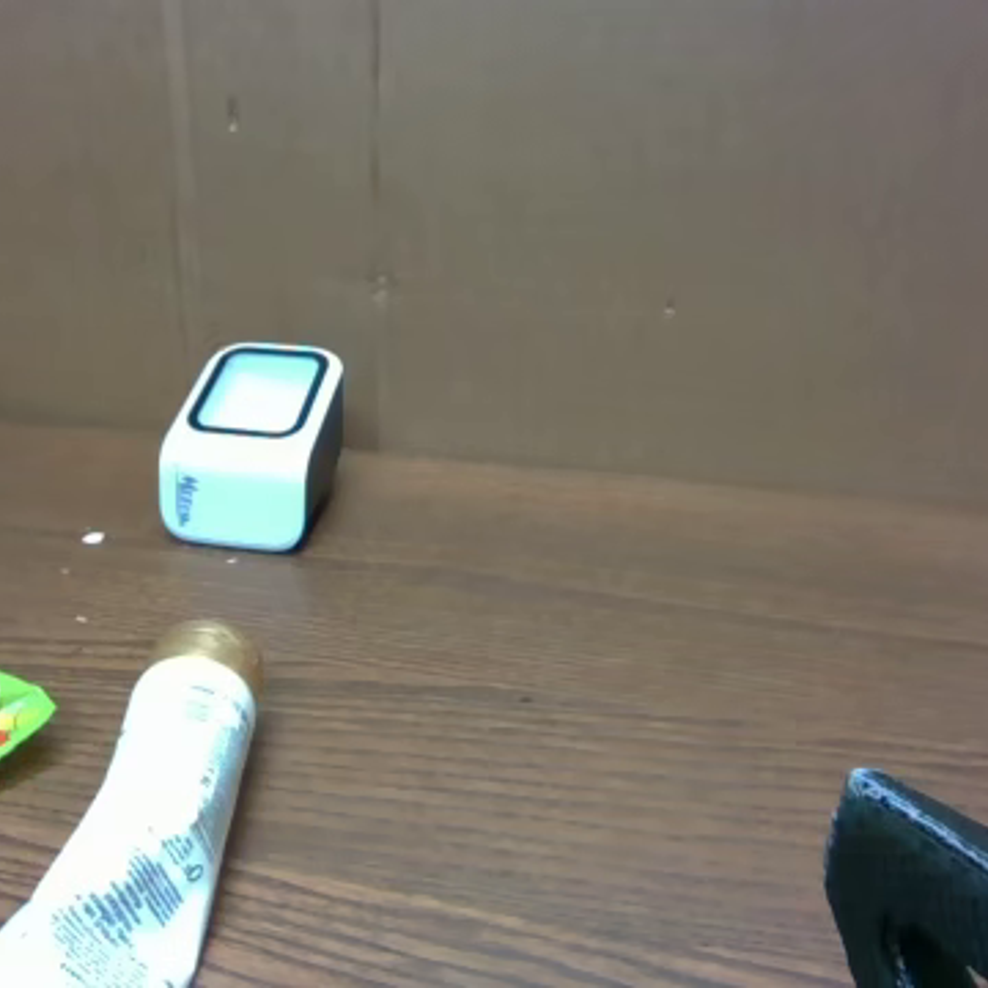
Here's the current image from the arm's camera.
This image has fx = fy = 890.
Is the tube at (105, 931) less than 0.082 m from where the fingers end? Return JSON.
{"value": false}
